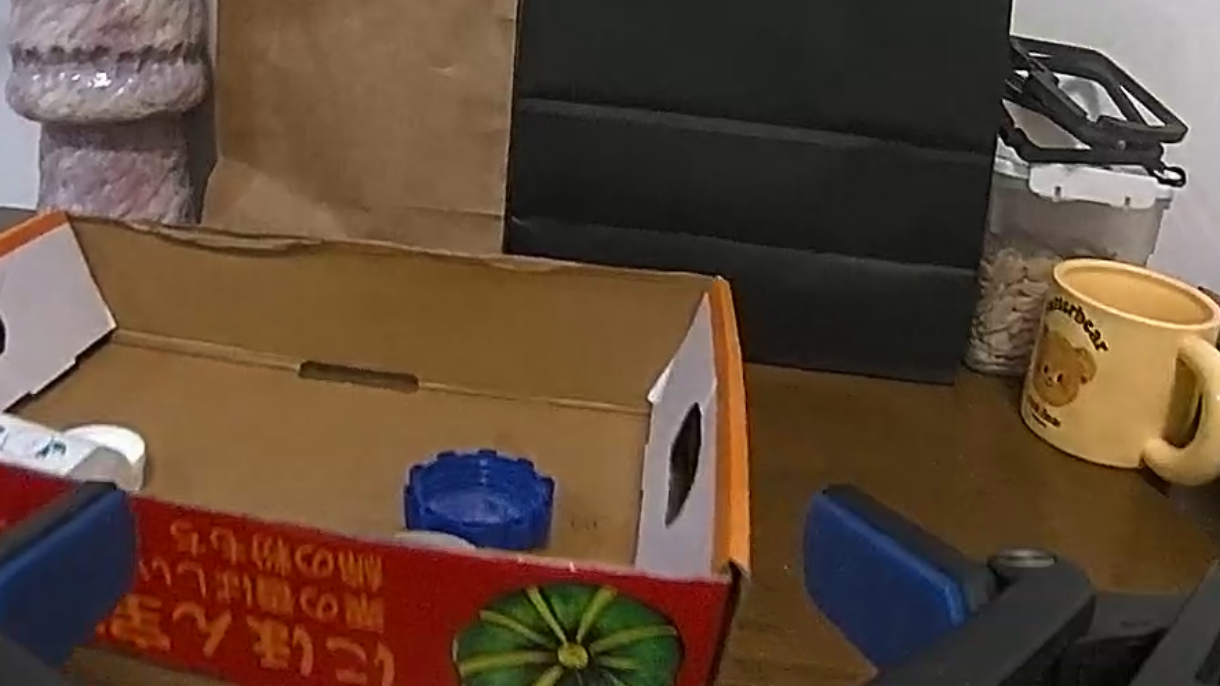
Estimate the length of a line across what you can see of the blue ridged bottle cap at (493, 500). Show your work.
Physical size ≈ 5.3 cm
Edges: (408, 477), (552, 516)
Apparent size = sqrt((552 - 408)^2 + (516 - 477)^2) = 149 px
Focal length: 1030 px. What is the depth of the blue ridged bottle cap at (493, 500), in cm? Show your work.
Distance from the camera = focal length * physical size / apparent size = 1030 * 5.3 / 149 = 36.6 cm
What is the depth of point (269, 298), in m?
0.489
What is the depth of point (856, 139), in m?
0.490
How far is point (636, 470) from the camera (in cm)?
41.8
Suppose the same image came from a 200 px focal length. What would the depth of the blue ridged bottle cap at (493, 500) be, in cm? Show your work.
Distance from the camera = focal length * physical size / apparent size = 200 * 5.3 / 149 = 7.1 cm
